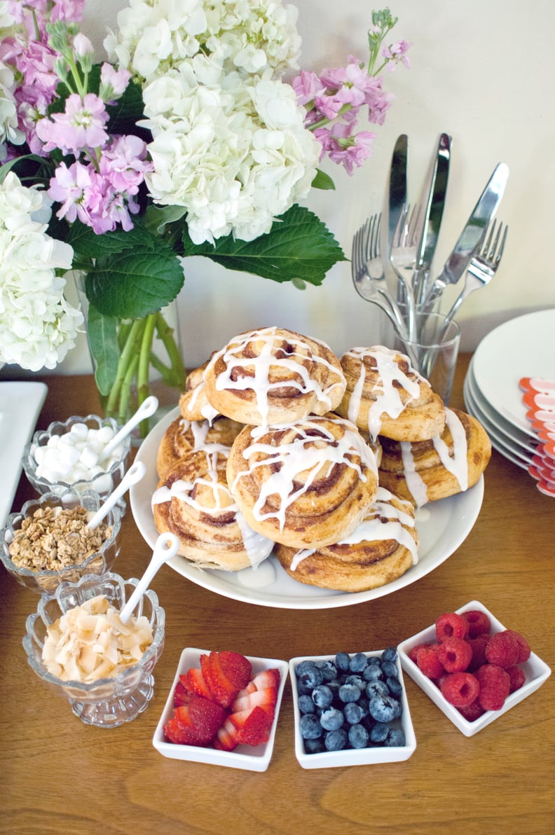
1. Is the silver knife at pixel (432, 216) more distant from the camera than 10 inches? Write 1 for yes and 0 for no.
1
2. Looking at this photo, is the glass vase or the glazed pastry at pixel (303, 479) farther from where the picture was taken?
glass vase
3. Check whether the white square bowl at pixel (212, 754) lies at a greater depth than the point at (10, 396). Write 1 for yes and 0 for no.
0
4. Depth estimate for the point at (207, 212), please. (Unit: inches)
25.5
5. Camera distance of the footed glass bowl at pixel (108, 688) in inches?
24.7
